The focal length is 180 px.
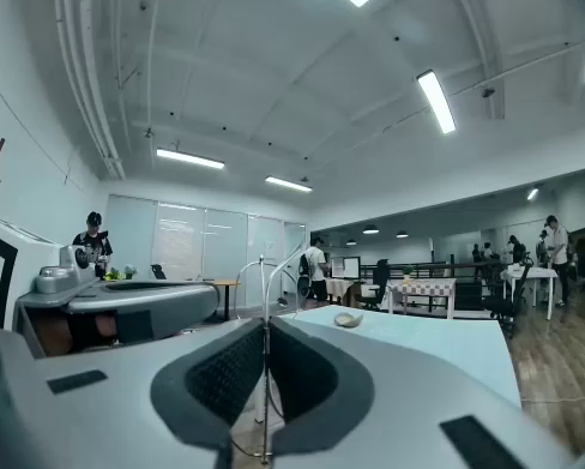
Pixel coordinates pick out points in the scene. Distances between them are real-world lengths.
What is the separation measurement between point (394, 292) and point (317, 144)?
3235 mm

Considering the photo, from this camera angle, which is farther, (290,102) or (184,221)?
(184,221)

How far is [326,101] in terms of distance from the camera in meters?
2.553

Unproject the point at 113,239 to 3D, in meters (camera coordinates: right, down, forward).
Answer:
(-3.353, 0.106, 2.435)

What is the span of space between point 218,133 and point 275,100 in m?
1.294

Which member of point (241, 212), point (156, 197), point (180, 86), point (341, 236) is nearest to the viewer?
point (180, 86)

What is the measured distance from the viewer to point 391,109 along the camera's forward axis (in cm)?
260.6

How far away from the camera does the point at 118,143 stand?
240.7 centimetres

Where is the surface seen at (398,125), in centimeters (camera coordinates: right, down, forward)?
(208.0, -204.7, 295.5)

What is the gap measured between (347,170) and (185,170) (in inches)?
158.70

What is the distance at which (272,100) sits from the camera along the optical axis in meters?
2.481

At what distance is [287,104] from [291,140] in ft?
3.275

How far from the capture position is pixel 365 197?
4.265 meters

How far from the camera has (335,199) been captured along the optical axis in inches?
196.69

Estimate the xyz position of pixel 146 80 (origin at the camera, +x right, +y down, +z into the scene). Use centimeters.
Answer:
(-201.9, -225.5, 159.9)

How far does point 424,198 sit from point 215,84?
414.9 cm

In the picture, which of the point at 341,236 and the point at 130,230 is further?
the point at 341,236

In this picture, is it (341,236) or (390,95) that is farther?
(341,236)

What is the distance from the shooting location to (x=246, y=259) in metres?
4.196

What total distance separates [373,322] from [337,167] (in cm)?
442.5

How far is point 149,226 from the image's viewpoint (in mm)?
2908

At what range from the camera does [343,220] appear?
474.3 centimetres

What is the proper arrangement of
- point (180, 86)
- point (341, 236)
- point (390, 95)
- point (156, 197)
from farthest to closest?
point (341, 236), point (156, 197), point (390, 95), point (180, 86)
